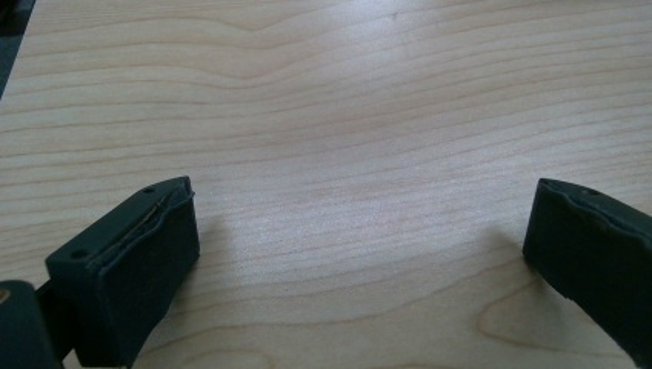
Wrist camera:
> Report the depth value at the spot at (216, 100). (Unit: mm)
About 120 mm.
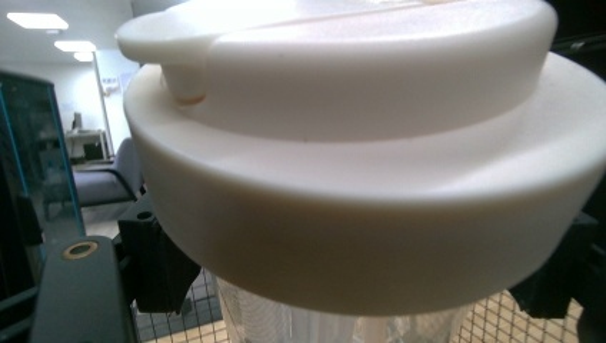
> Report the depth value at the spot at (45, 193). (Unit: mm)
About 1240 mm.
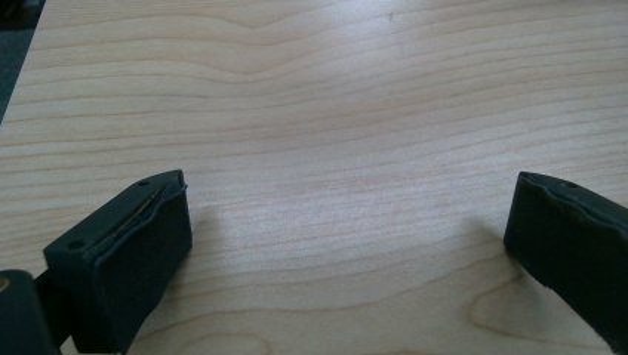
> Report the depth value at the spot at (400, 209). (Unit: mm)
About 102 mm.
